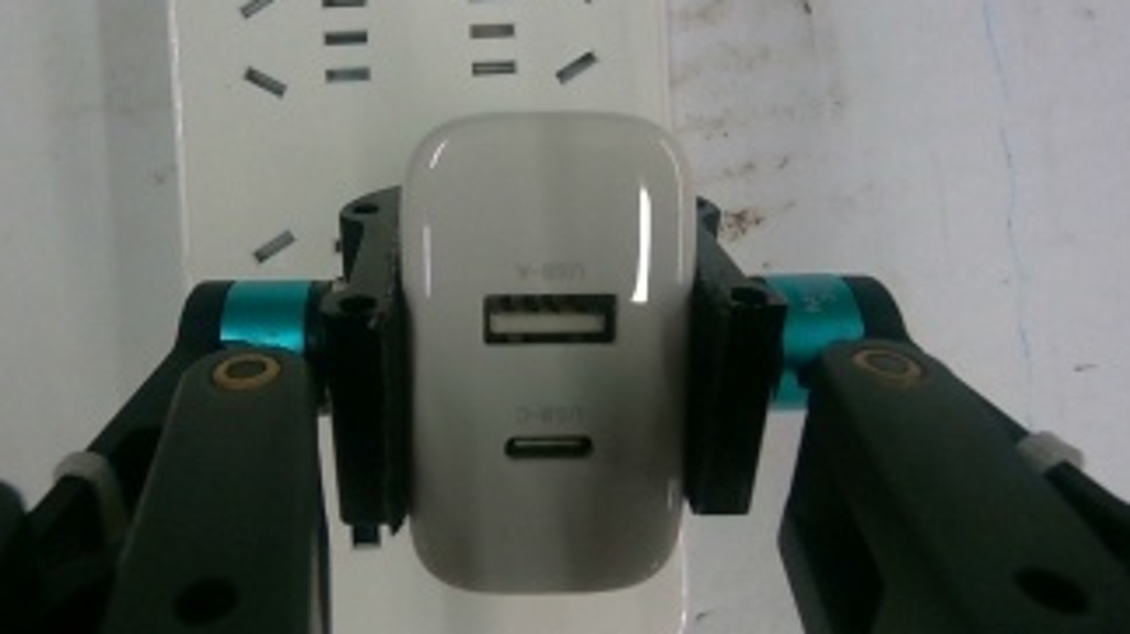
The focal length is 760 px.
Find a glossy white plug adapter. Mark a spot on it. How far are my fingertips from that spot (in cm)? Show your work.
Where the fingertips would meet: at (521, 333), depth ≈ 11.2 cm
Glossy white plug adapter: at (547, 197), depth ≈ 8.9 cm
Ahead = object depth - fingertip depth = 8.9 - 11.2 = -2.3 cm
Right of the fingertips ≈ 0.1 cm
Down from the fingertips ≈ -1.7 cm
Distance = √(ahead² + right² + down²) = √((-2.3)² + 0.1² + (-1.7)²) = 2.9 cm
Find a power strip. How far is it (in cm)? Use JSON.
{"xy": [404, 1], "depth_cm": 13.0}
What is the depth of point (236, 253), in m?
0.132
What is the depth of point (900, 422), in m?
0.067
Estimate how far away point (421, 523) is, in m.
0.097
